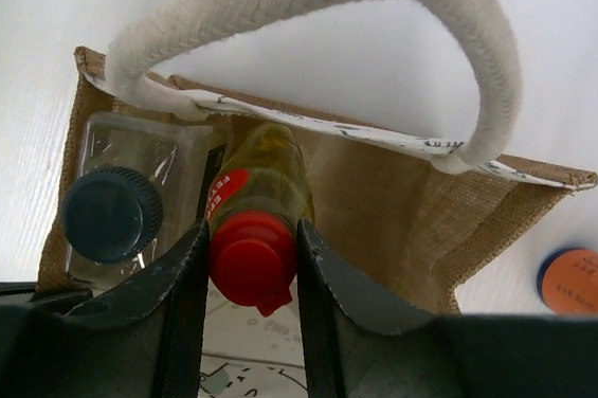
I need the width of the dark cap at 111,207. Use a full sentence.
To grasp the dark cap at 111,207, the gripper must open about 0.035 m.
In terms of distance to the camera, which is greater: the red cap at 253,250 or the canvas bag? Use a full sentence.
Of the pair the red cap at 253,250 and the canvas bag, the one farther out is the canvas bag.
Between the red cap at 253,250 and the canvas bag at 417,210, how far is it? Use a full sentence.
From the canvas bag at 417,210 to the red cap at 253,250 it is 0.203 m.
